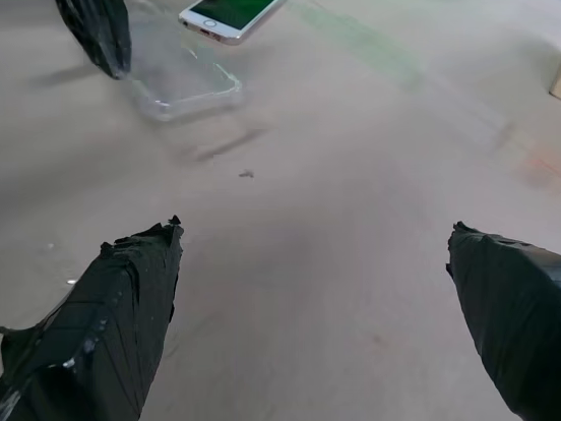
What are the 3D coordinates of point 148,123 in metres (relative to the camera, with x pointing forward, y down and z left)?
(0.240, -0.052, 0.079)

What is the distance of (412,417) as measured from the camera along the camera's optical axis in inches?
6.54

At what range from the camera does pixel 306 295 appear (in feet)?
0.63

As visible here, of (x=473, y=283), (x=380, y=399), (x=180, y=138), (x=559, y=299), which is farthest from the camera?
(x=180, y=138)

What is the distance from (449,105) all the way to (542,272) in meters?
0.29

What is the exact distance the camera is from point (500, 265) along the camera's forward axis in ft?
0.26

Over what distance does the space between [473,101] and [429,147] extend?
0.09 m

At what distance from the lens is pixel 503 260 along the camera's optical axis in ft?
0.26

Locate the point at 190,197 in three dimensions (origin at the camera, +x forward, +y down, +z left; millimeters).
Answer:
(215, -7, 48)

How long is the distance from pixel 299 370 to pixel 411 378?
0.05 metres

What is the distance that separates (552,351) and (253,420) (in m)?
0.12

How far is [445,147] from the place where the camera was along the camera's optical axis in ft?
0.93

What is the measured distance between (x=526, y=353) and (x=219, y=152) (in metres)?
0.20

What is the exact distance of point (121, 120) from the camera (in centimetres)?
23.6

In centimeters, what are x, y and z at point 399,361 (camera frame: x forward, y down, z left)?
(18.2, 6.8, -5.4)

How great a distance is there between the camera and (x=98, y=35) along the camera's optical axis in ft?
0.71

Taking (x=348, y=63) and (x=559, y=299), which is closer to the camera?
(x=559, y=299)

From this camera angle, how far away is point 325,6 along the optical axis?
38.8 centimetres

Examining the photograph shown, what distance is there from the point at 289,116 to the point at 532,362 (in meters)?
0.23

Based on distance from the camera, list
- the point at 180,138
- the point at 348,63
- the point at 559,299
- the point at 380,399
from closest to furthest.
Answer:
the point at 559,299 → the point at 380,399 → the point at 180,138 → the point at 348,63

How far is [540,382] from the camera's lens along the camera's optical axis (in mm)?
67

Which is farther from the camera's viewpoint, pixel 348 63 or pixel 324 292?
pixel 348 63

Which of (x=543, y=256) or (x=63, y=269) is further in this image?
(x=63, y=269)
